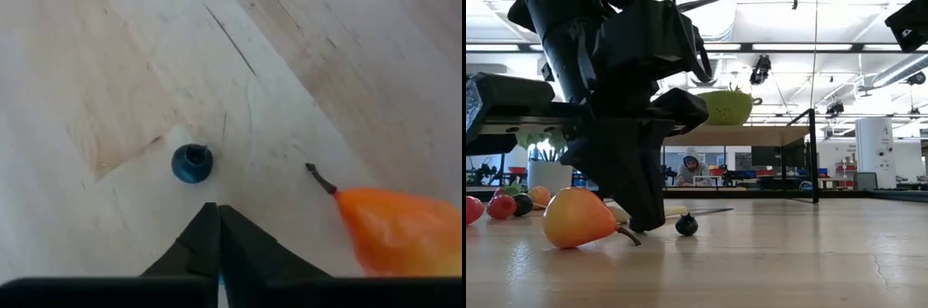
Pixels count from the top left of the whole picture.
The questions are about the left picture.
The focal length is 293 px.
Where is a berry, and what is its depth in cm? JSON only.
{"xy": [192, 164], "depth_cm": 10.8}
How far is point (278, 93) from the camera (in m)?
0.111
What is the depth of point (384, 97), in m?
0.104
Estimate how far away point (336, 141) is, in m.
0.106
